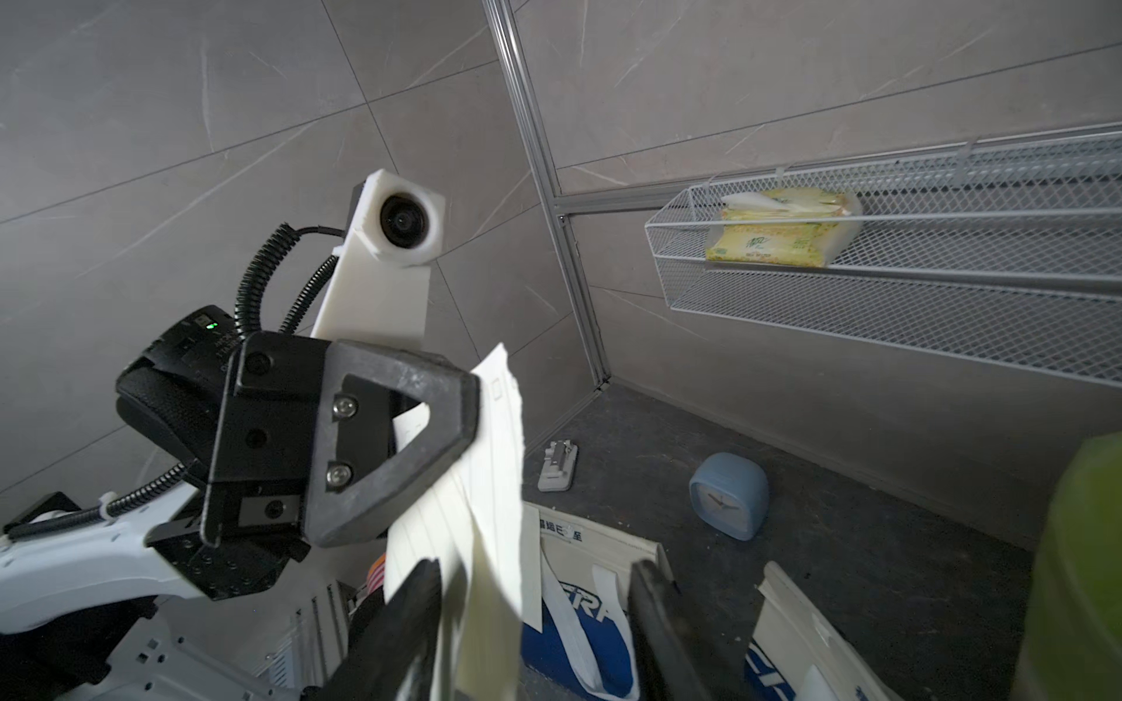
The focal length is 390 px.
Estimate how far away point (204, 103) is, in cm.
52.4
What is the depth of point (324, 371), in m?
0.138
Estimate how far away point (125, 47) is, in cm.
47.7
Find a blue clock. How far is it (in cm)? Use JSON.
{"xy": [730, 480], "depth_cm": 54.1}
